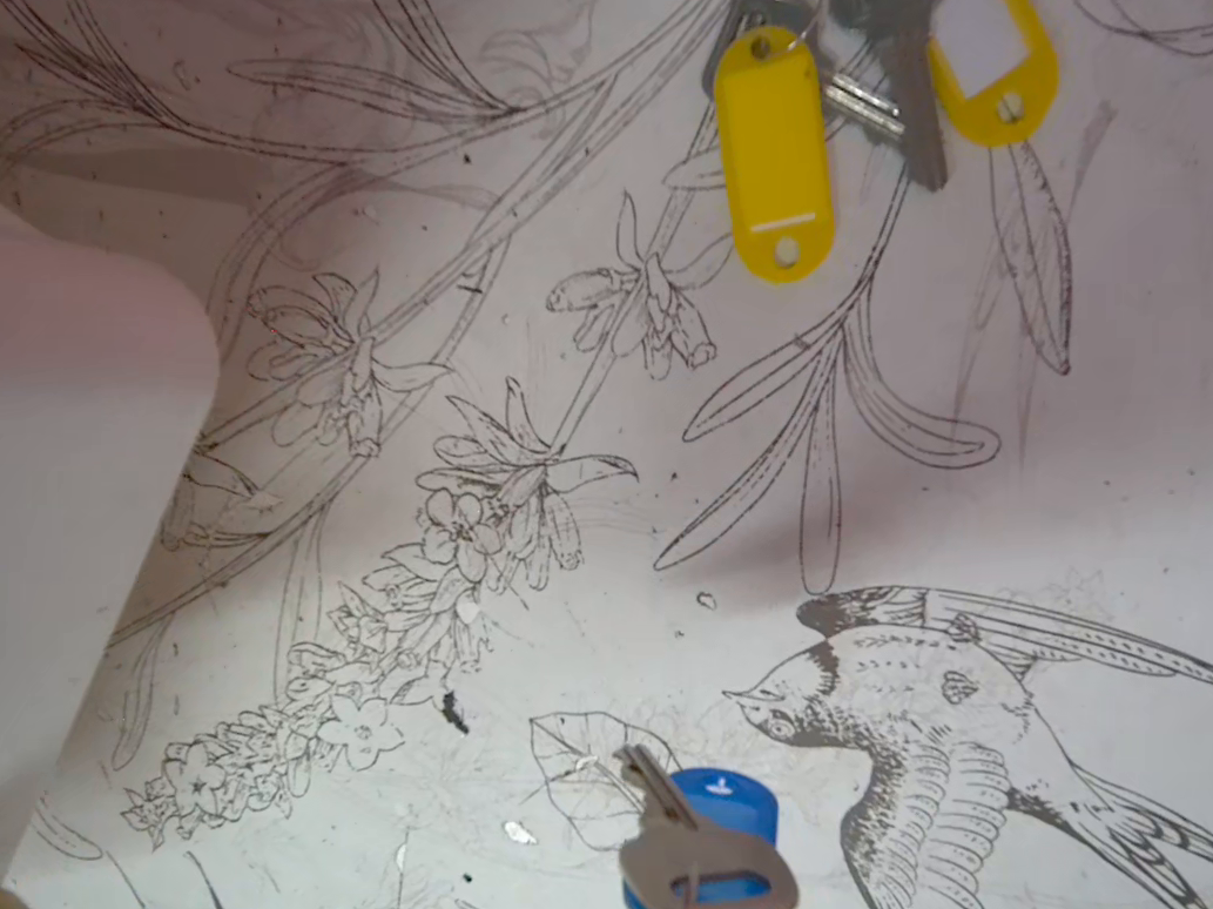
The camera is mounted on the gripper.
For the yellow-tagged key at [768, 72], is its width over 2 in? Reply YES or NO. NO
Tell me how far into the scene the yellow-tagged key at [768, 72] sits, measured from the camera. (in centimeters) I'd say 16.9 cm.
